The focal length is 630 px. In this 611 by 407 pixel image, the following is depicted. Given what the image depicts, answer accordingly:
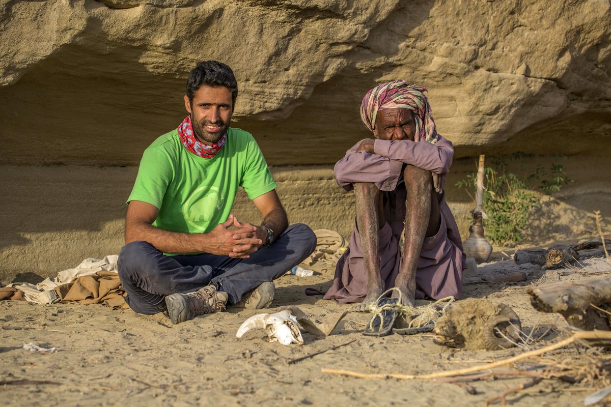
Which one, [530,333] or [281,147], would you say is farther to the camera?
[281,147]

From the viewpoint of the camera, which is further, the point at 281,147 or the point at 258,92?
the point at 281,147

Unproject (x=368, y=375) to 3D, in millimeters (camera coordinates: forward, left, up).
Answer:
(2230, -223, -604)

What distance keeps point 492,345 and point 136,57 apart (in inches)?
121

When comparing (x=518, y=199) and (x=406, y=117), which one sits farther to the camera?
(x=518, y=199)

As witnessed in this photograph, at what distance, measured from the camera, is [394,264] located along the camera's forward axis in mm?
3746

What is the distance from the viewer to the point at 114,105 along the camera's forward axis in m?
4.78

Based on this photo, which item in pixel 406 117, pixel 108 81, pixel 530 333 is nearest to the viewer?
pixel 530 333

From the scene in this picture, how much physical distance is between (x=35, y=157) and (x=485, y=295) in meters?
3.44

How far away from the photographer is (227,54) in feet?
15.1

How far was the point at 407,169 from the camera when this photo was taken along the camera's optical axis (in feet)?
11.6

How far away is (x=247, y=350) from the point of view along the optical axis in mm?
2646

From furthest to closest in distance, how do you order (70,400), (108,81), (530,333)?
(108,81) → (530,333) → (70,400)

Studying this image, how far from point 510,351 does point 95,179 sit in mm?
3661

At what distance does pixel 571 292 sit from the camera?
92.3 inches

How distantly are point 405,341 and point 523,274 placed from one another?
1780mm

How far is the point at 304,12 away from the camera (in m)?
4.61

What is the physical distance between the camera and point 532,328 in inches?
114

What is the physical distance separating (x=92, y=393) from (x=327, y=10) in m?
3.32

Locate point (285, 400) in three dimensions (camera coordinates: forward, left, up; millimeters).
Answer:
(2082, 64, -645)

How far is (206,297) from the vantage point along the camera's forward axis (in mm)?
3361

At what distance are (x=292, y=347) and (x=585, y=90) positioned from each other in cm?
456

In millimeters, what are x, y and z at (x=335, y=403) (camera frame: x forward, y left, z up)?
(2051, -96, -647)
